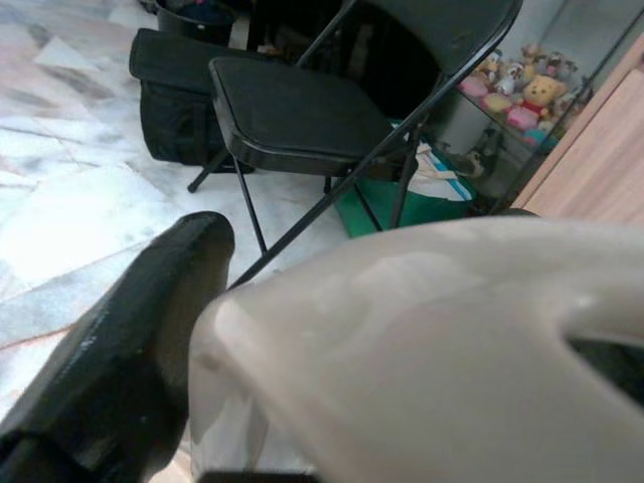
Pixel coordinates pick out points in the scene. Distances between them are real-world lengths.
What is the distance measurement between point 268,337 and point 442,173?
3.570 feet

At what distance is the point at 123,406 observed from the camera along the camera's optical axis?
5.7 centimetres

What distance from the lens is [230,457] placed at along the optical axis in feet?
0.225

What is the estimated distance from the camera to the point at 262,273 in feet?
3.224

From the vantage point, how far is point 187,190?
3.654ft

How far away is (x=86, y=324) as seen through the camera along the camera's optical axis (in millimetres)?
68

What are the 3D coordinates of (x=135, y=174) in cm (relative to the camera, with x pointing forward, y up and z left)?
(110.6, 16.6, 51.4)

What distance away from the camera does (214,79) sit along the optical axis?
792 millimetres

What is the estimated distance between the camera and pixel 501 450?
0.154 ft

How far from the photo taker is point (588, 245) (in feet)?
0.234

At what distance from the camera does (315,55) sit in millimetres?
1005

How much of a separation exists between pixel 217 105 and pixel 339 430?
0.785 metres

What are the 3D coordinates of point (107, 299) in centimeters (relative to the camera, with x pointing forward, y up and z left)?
(7.3, -1.2, 3.9)

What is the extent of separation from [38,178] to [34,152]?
11.1 centimetres

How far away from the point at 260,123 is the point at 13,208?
2.127 ft

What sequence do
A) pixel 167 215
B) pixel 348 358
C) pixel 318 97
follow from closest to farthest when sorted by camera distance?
pixel 348 358
pixel 318 97
pixel 167 215

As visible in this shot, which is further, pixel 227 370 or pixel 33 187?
pixel 33 187

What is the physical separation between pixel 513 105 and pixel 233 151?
74.3 centimetres

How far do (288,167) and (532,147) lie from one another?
0.593 m

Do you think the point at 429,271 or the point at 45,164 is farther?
the point at 45,164

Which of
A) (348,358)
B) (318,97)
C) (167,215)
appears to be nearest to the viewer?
(348,358)

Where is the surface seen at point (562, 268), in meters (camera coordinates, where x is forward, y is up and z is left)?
(0.068, -0.006, -0.040)
